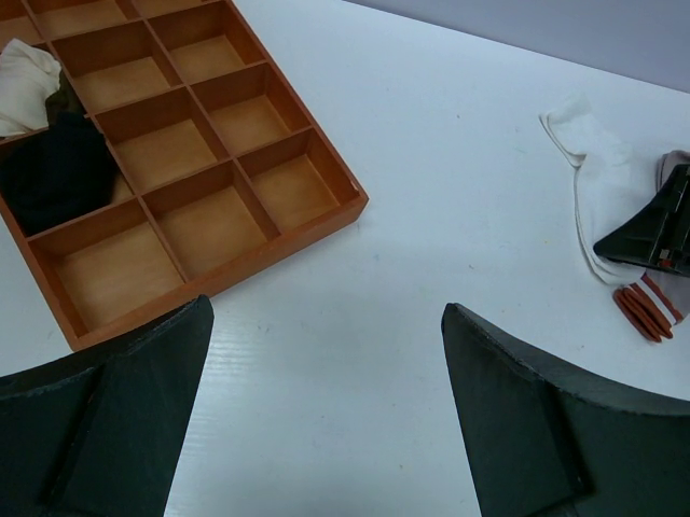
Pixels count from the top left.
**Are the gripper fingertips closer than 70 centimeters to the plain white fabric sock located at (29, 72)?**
Yep.

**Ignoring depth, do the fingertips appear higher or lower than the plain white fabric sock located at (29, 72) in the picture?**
Lower.

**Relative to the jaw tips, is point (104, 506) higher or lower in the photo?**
Lower.

